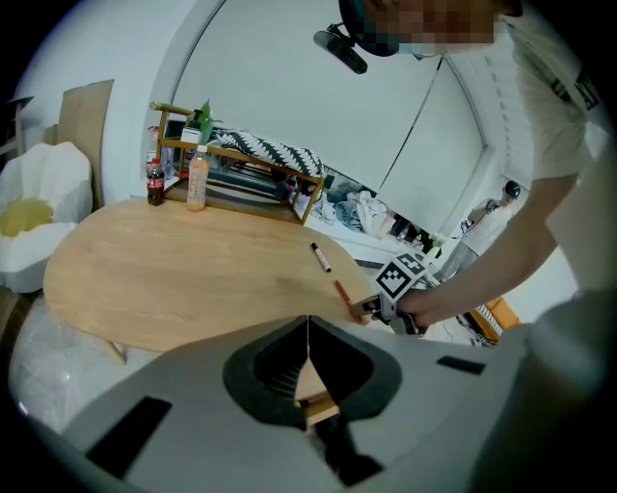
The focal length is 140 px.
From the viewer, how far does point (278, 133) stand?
0.79m

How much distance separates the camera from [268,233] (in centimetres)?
51.9

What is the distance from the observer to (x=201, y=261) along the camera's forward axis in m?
0.30

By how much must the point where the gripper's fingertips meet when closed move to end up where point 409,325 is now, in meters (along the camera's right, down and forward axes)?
(0.192, 0.104, 0.125)

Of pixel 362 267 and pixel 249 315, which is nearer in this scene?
pixel 249 315

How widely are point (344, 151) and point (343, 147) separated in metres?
0.03

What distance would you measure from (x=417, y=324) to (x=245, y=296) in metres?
0.36

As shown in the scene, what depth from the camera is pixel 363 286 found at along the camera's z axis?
489mm

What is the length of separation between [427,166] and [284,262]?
1823 mm

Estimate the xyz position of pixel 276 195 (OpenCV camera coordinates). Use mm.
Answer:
(-257, -406, 1111)

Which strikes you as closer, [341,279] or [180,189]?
[341,279]

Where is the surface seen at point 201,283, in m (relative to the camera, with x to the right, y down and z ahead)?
(-0.224, 0.077, 0.260)

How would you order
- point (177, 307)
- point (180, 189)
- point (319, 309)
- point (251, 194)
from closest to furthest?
point (177, 307) < point (319, 309) < point (180, 189) < point (251, 194)

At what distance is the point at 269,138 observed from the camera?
31.40 inches

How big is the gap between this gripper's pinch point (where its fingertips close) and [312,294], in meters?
0.27

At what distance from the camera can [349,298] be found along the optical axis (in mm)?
404

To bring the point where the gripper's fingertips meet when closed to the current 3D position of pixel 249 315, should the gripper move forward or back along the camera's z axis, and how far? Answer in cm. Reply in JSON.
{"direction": "forward", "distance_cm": 14.6}

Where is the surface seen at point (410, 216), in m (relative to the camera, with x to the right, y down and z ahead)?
(1.268, -0.383, 1.589)

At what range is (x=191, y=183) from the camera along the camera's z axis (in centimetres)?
37.6

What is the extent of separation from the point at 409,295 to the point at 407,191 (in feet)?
5.18

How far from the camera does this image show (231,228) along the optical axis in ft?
1.49

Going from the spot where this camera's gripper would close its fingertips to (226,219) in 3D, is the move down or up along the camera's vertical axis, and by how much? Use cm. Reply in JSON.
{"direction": "up", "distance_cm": 15.4}

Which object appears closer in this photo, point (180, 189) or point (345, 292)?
point (345, 292)

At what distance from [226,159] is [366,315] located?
0.92 metres

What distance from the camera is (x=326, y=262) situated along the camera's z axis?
1.607 feet

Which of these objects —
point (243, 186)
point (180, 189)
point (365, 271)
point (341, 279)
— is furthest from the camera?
point (365, 271)

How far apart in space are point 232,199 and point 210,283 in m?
0.58
